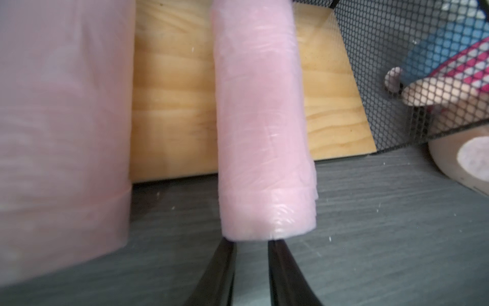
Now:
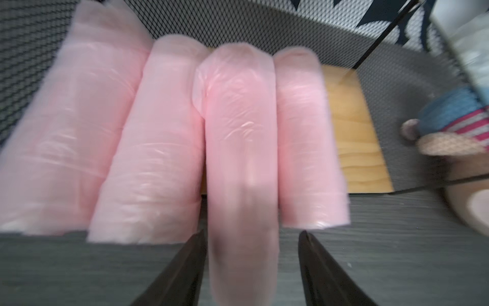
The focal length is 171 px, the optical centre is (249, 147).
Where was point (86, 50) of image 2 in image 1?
out of view
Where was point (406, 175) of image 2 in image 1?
[389, 132]
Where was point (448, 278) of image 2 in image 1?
[428, 234]
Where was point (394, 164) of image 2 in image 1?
[376, 120]
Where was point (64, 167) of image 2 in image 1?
out of view
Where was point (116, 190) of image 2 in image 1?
out of view
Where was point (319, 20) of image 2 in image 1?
out of view
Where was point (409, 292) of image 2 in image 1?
[391, 255]
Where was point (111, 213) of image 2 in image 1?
out of view
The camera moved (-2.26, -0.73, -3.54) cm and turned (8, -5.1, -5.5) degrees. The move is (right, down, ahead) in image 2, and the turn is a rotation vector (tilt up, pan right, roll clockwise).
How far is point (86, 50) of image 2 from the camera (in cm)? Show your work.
In image 1: out of view, so can't triangulate
Estimated depth ≈ 10.3 cm
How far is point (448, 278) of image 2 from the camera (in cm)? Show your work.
In image 1: (428, 234)
Lens distortion: small, but non-square pixels can throw off triangulation
Estimated depth ≈ 16.6 cm
